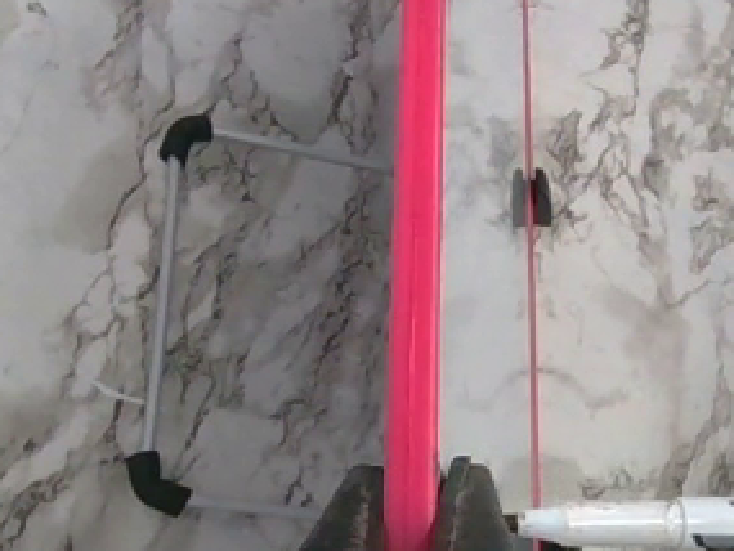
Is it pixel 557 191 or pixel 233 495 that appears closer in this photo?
pixel 233 495

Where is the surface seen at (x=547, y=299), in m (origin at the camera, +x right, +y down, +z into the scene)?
(0.083, 0.011, 0.501)

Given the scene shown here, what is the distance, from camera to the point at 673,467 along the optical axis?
49.0 centimetres

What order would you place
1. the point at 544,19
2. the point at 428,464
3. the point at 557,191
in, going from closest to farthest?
the point at 428,464 → the point at 557,191 → the point at 544,19

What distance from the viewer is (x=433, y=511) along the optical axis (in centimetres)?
12.0

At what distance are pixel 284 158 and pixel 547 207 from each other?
13.0cm

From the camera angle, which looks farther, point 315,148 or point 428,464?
point 315,148

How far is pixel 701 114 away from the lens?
618mm

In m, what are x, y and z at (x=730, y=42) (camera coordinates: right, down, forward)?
(0.220, -0.140, 0.662)

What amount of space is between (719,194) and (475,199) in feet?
0.547

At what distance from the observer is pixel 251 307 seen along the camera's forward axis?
43.1 centimetres

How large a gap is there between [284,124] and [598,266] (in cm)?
16.2

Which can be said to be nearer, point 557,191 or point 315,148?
point 315,148

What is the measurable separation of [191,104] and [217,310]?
0.298ft

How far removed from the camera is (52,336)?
391 millimetres

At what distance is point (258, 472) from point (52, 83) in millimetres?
166

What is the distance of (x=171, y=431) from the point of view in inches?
15.54

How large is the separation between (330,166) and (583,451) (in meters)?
0.163

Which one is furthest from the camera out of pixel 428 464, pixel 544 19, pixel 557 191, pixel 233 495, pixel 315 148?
pixel 544 19

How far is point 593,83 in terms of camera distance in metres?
0.584

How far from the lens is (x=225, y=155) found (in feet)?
1.500

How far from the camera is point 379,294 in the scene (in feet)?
1.514

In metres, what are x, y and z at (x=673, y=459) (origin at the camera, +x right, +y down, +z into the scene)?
(0.140, 0.084, 0.493)
